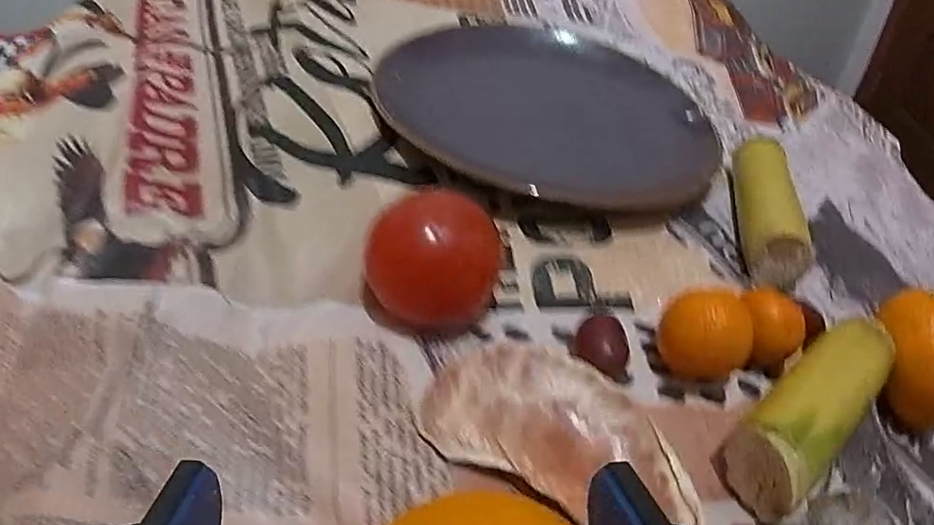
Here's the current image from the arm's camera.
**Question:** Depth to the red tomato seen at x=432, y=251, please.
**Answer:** 18.8 cm

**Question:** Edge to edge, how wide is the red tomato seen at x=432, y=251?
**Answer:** 4.6 cm

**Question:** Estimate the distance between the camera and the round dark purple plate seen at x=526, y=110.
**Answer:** 30.3 cm

